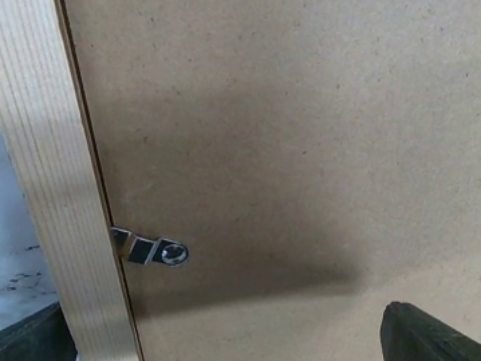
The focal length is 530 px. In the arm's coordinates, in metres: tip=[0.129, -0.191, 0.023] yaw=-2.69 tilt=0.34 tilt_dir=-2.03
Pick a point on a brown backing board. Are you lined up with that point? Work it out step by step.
Brown backing board: pixel (369, 114)
Where the gripper would land: (227, 298)
Error right in the picture ≈ 0.039 m
Error up in the picture ≈ 0.052 m
Picture right, in the arm's axes = (cos(yaw), sin(yaw)) = (cos(-2.69), sin(-2.69)) = (-0.900, -0.436)
Picture up, in the arm's axes = (-sin(yaw), cos(yaw)) = (0.436, -0.900)
Move = error right · picture right + error up · picture up = 0.039 · (-0.900, -0.436) + 0.052 · (0.436, -0.900) = (-0.012, -0.064) m
New position = tip + move = (0.129, -0.191) + (-0.012, -0.064) = (0.117, -0.255) m
Distance to move = √((-0.012)² + (-0.064)²) = 0.065 m
Lined up (within 0.02 m)? 0.065 ≥ 0.02, so no
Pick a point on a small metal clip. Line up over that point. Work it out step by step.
Small metal clip: pixel (140, 250)
Where the gripper would land: (227, 298)
Error right in the picture ≈ -0.023 m
Error up in the picture ≈ 0.022 m
Picture right, in the arm's axes = (cos(yaw), sin(yaw)) = (cos(-2.69), sin(-2.69)) = (-0.900, -0.436)
Picture up, in the arm's axes = (-sin(yaw), cos(yaw)) = (0.436, -0.900)
Move = error right · picture right + error up · picture up = -0.023 · (-0.900, -0.436) + 0.022 · (0.436, -0.900) = (0.030, -0.010) m
New position = tip + move = (0.129, -0.191) + (0.030, -0.010) = (0.159, -0.201) m
Distance to move = √(0.030² + (-0.010)²) = 0.032 m
Lined up already (within 0.02 m)? 0.032 ≥ 0.02, so no
